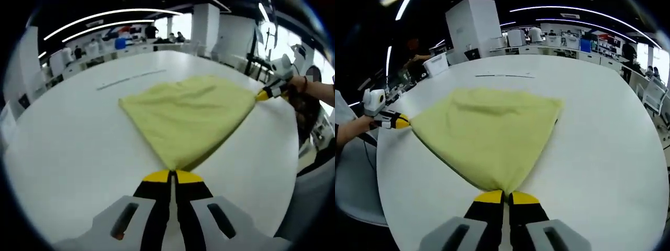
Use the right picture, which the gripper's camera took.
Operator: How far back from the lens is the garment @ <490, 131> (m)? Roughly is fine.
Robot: 0.18
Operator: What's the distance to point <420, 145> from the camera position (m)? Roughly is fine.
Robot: 0.21
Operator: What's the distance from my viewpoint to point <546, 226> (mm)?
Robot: 45
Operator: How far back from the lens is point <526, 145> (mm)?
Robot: 151
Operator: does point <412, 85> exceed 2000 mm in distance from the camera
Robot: nope
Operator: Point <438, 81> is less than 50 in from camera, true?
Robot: yep
